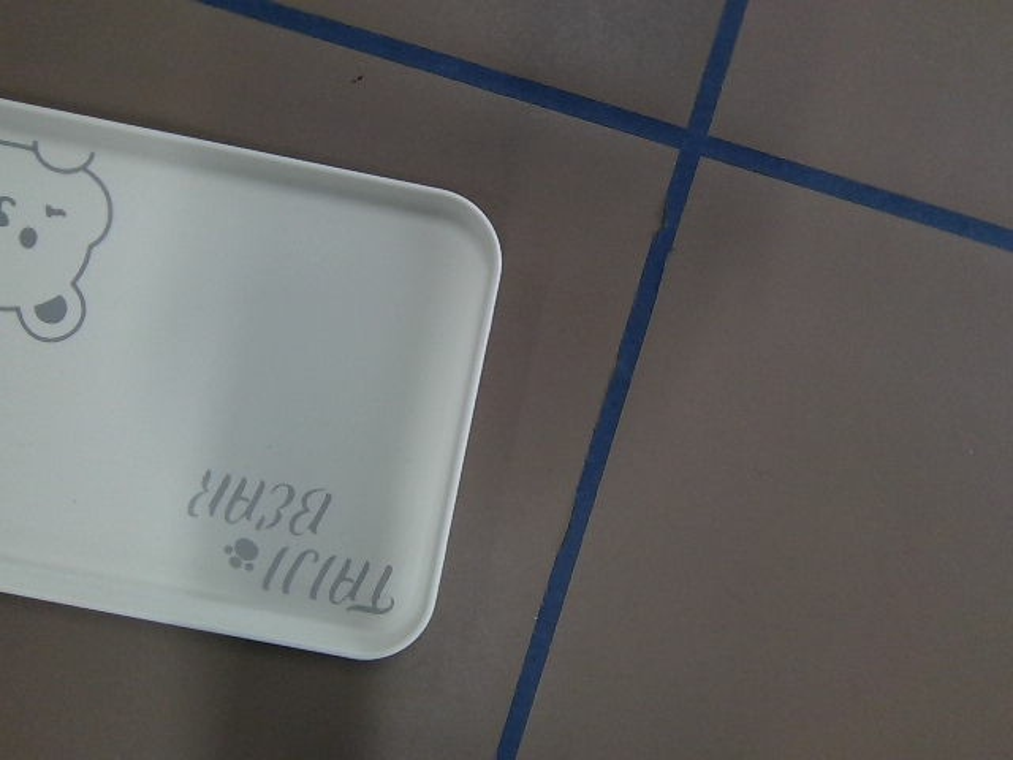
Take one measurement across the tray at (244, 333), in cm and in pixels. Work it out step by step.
Physical size ≈ 22.5 cm
Edges: (165, 621), (256, 153)
Apparent size = √((256 - 165)² + (621 - 153)²) = 477 px
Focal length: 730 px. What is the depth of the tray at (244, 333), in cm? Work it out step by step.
Distance = focal length × physical size / apparent size = 730 × 22.5 / 477 = 34.4 cm
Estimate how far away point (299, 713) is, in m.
0.360
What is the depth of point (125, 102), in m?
0.338
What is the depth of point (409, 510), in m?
0.353
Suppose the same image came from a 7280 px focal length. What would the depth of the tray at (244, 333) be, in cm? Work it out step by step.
Distance = focal length × physical size / apparent size = 7280 × 22.5 / 477 = 343.4 cm
